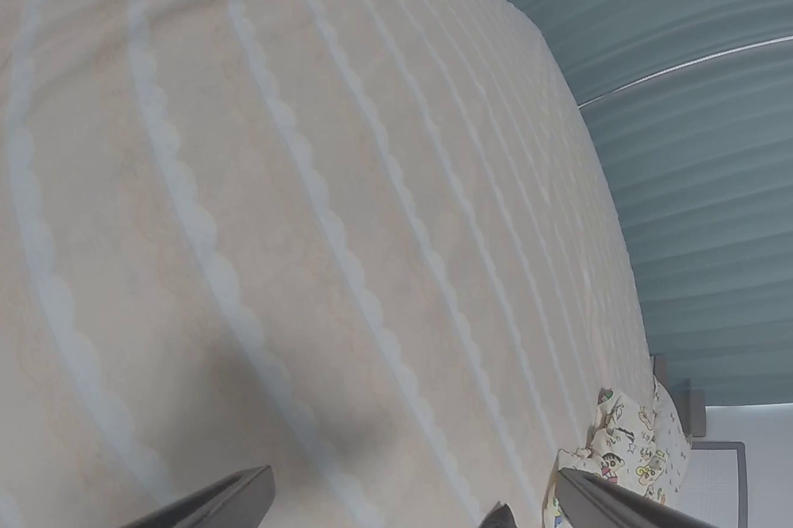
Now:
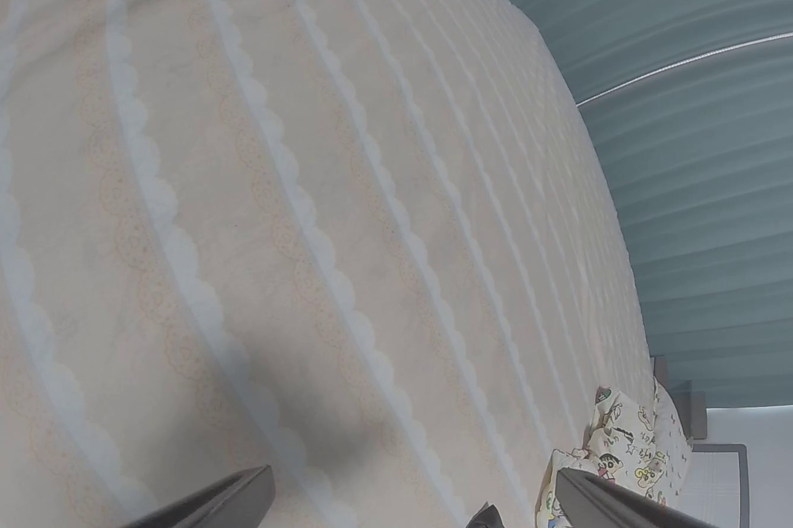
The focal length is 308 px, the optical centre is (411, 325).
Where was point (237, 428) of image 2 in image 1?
[281, 441]
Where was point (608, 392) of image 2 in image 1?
[610, 393]
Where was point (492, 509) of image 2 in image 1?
[505, 508]
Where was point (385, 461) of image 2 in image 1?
[410, 466]
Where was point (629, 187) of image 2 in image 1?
[630, 188]
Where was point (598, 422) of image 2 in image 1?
[600, 422]
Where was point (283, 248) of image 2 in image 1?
[317, 271]
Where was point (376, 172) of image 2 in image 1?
[397, 192]
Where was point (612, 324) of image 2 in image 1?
[613, 327]
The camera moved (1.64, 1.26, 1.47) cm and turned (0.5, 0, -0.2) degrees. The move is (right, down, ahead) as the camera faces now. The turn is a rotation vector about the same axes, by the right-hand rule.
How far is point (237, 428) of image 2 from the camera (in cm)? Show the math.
Same point in image 1: (281, 441)
Lens distortion: too large to triangulate
Estimated depth ≈ 13.7 cm
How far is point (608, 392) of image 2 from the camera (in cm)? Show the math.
Same point in image 1: (610, 393)
Lens distortion: too large to triangulate
Estimated depth ≈ 49.2 cm
